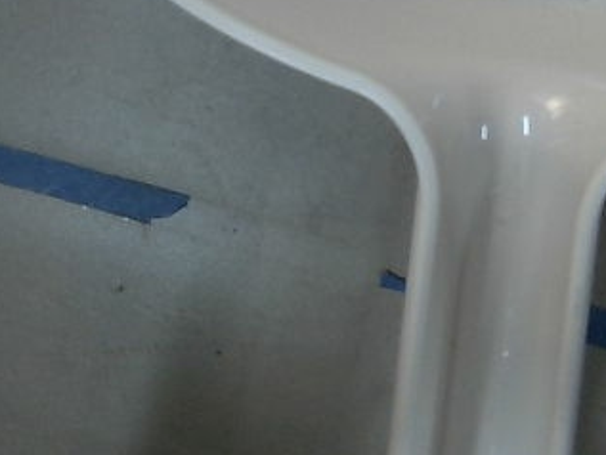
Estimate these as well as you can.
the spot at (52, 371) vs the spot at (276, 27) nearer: The spot at (276, 27)
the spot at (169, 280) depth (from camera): 24.7 cm
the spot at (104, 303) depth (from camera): 25.3 cm
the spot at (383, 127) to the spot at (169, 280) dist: 7.2 cm
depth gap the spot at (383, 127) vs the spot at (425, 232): 6.8 cm
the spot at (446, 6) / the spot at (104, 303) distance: 12.3 cm
